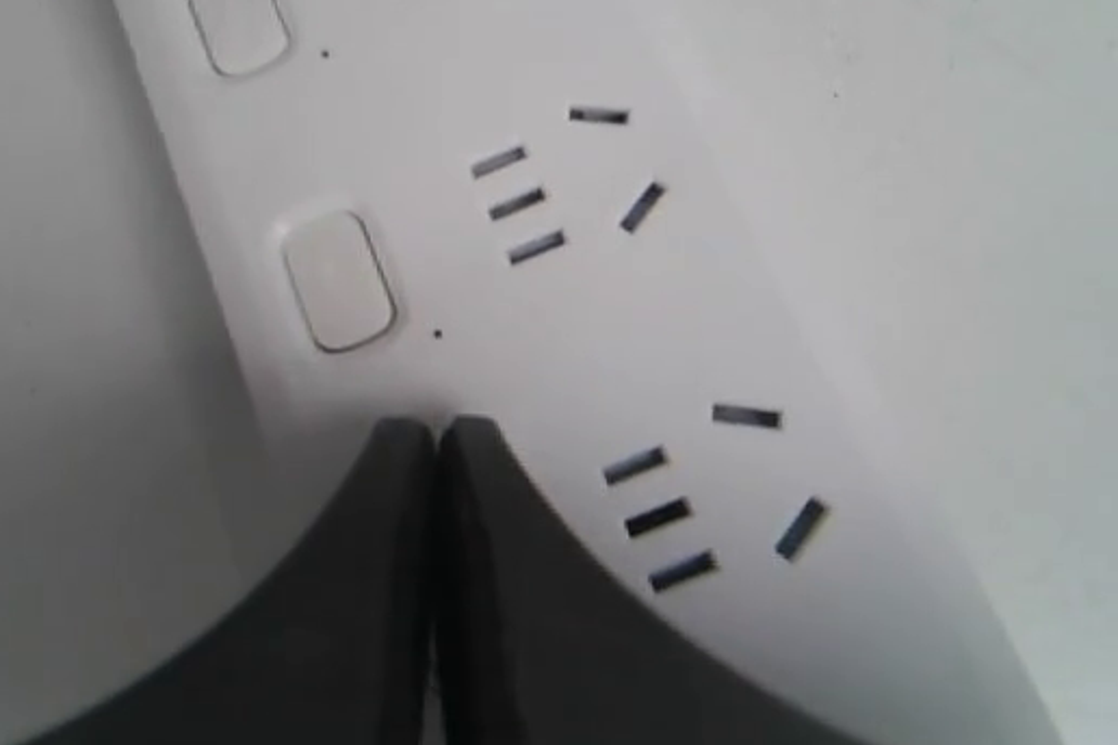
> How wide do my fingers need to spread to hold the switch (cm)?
1
